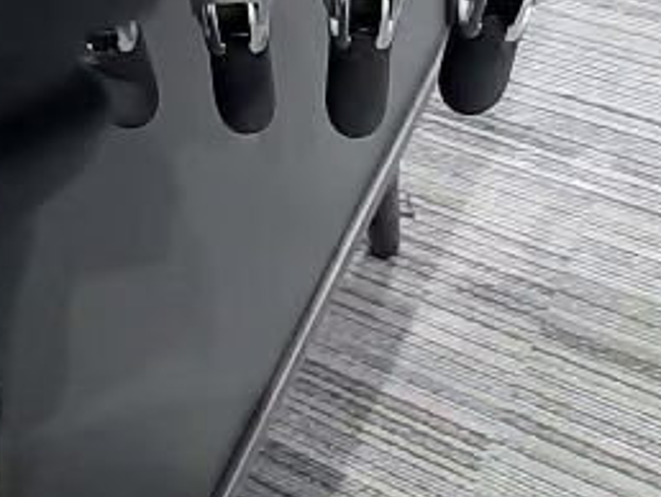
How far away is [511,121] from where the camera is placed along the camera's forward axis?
2.212 ft

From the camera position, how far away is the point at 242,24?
0.494 ft

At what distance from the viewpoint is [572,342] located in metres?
0.593

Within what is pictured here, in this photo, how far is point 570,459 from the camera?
1.841ft

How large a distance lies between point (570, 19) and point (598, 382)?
1.023 ft

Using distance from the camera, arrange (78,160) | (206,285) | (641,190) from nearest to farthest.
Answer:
(78,160) < (206,285) < (641,190)

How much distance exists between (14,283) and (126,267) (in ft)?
0.450

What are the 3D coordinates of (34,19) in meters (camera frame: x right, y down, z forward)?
(-0.021, -0.016, 0.057)

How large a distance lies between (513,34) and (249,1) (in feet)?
0.161

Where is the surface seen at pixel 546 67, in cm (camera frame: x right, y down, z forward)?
(17.7, -14.7, 68.8)

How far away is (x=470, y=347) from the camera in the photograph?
604 millimetres

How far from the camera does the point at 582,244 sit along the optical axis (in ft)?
2.041

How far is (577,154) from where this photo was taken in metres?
0.652

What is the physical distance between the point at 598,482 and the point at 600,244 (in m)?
0.179

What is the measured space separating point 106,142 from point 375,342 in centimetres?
45.6

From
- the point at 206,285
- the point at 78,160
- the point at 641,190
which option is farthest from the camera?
the point at 641,190

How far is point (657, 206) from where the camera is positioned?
0.625 m

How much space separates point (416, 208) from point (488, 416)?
17.7 cm

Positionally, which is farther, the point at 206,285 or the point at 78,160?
the point at 206,285

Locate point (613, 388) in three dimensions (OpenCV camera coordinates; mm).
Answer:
(202, 100, 576)

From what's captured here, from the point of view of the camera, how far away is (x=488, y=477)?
1.852 feet

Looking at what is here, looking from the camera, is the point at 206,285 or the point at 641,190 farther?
the point at 641,190
